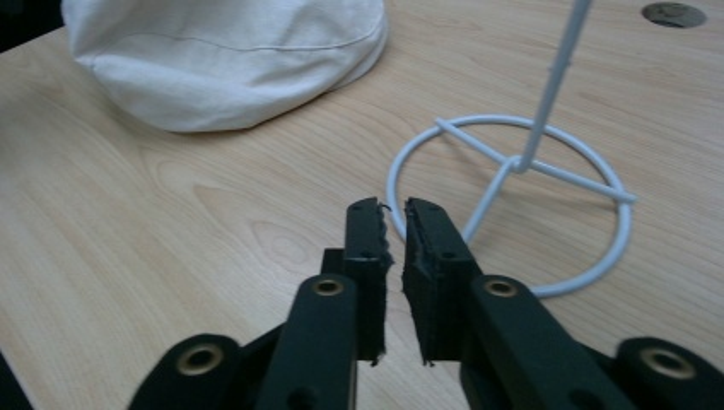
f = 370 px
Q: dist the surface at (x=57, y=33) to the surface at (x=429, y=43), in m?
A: 0.419 meters
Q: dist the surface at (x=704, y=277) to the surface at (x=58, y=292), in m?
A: 0.335 meters
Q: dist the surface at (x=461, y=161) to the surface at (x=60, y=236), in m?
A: 0.257 meters
